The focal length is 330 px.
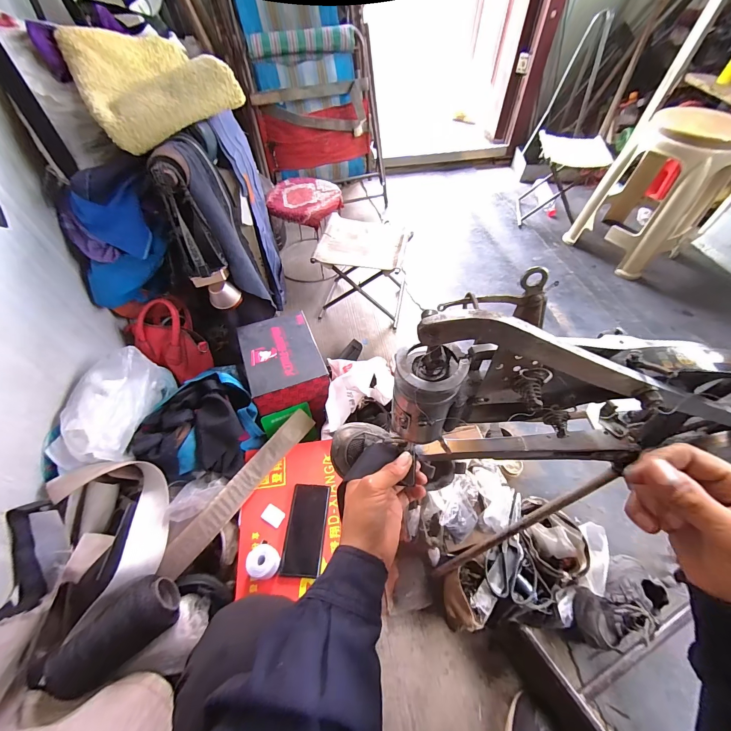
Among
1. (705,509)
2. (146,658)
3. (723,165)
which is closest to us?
(705,509)

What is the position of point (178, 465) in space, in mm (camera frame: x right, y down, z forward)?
(-358, 192, 641)

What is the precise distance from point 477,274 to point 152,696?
1.34m

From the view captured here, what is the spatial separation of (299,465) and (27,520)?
0.44 m

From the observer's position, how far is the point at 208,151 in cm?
66.7

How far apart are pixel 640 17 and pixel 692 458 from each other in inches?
73.00

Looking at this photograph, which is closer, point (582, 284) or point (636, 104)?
point (582, 284)

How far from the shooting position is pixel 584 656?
1.989ft

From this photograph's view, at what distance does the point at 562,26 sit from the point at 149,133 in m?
1.59

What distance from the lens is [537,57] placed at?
132.5 centimetres

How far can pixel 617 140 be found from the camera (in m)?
1.49

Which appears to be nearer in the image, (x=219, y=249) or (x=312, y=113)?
(x=219, y=249)

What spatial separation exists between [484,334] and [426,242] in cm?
124.2

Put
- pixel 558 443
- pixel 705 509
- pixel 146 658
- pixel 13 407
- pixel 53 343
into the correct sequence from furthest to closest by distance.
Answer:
pixel 53 343 > pixel 13 407 > pixel 146 658 > pixel 558 443 > pixel 705 509

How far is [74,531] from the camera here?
58.1 centimetres

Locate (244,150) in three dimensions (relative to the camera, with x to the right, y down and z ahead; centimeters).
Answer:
(-28.4, -50.4, 78.4)

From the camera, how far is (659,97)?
1264mm

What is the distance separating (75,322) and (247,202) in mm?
458

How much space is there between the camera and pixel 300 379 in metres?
0.71

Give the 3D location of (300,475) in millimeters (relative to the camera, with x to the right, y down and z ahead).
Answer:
(-135, 229, 698)

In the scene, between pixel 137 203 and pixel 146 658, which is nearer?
pixel 146 658

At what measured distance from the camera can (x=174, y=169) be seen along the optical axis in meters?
0.57

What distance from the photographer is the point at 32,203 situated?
0.66 meters
